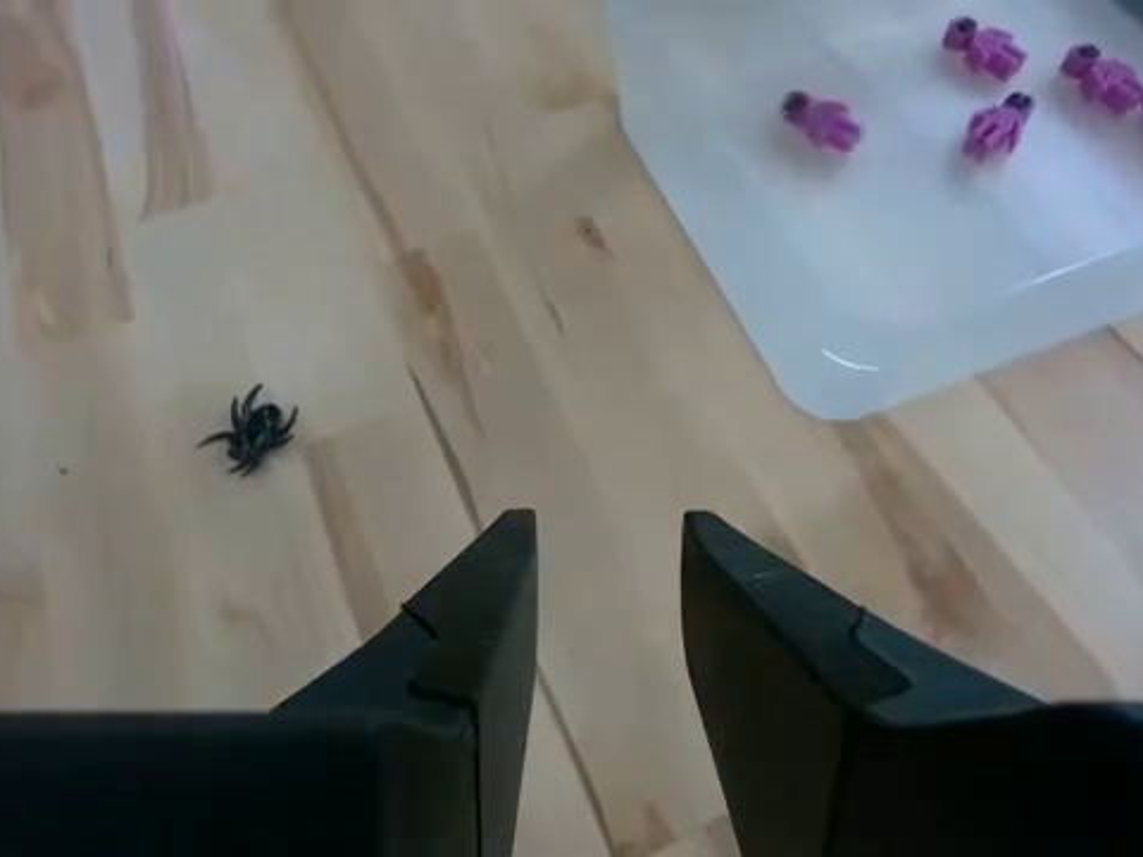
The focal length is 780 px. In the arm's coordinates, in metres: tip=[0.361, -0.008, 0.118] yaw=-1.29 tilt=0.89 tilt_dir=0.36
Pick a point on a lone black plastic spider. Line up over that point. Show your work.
Lone black plastic spider: at (246, 429)
Where the gripper would land: (624, 715)
Offset right in the picture ~ -0.124 m
Offset up in the picture ~ 0.092 m
Picture right, in the arm's axes = (cos(yaw), sin(yaw)) = (cos(-1.29), sin(-1.29)) = (0.277, -0.961)
Picture up, in the arm's axes = (-sin(yaw), cos(yaw)) = (0.961, 0.277)
Move = offset right * picture right + offset up * picture up = -0.124 * (0.277, -0.961) + 0.092 * (0.961, 0.277) = (0.054, 0.145) m
Target = tip + move = (0.361, -0.008) + (0.054, 0.145) = (0.415, 0.137) m
Length of the move = sqrt(0.054**2 + 0.145**2) = 0.155 m
Lined up before moving (within 0.02 m)? 0.155 >= 0.02, so no
